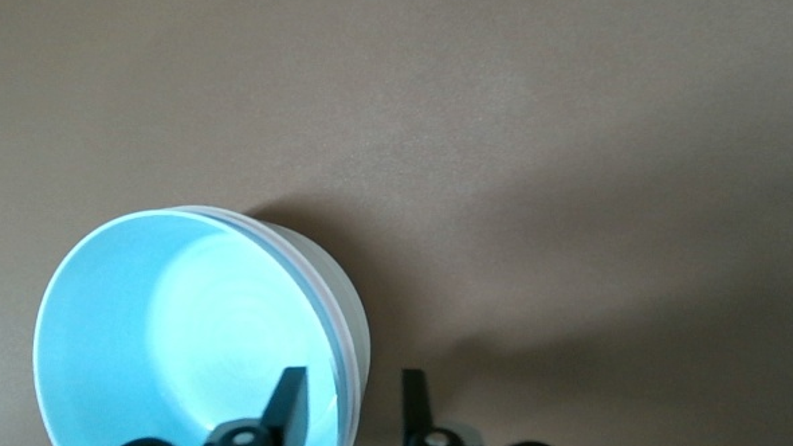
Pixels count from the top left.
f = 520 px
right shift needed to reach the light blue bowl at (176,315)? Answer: no
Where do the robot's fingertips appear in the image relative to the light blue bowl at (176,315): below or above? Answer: below
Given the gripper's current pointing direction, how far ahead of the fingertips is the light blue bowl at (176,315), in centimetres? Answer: 5.9 cm
